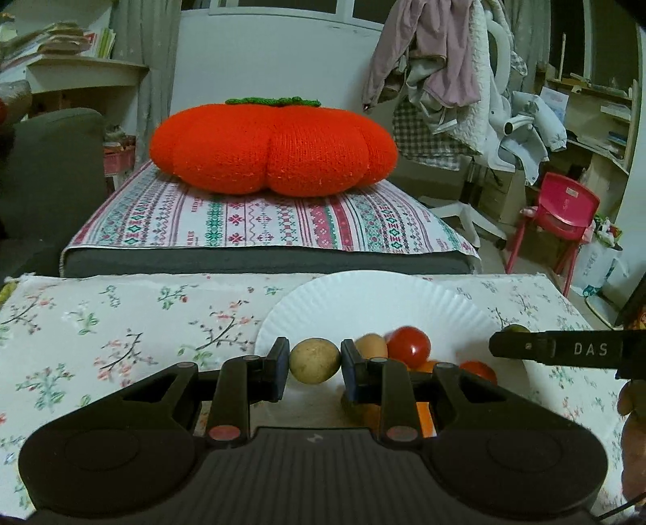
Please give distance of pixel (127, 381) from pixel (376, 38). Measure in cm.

196.1cm.

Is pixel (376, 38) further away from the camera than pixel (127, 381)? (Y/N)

Y.

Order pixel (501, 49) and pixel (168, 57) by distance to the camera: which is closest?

Pixel (501, 49).

